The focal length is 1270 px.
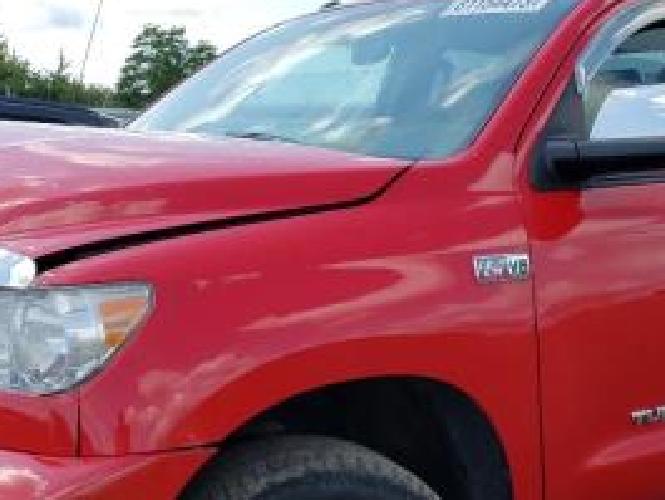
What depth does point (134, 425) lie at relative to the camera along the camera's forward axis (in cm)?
243

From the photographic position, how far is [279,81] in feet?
12.8

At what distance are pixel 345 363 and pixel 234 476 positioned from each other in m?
0.33

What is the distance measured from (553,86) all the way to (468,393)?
83 cm

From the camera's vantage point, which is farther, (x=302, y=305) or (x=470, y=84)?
(x=470, y=84)

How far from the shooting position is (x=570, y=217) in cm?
309

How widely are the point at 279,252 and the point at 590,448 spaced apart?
1022 millimetres

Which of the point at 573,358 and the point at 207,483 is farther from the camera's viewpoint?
the point at 573,358

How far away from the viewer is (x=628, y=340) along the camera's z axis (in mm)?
3164

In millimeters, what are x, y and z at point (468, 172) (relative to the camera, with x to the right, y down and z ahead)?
(316, -180, 2983)

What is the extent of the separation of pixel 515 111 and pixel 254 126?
0.85 m

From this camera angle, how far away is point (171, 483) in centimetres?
246

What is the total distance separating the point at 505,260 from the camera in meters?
2.95

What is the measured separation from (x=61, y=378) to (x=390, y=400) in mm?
903

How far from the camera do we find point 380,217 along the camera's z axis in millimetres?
2822

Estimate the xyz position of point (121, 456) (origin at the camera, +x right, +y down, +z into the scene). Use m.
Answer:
(-0.40, 0.39, 2.41)

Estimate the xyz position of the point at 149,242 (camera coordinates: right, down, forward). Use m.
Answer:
(-0.36, -0.01, 2.56)

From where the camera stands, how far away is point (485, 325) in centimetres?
289

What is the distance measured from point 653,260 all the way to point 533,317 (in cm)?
45

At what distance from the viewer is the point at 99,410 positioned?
2.41 metres
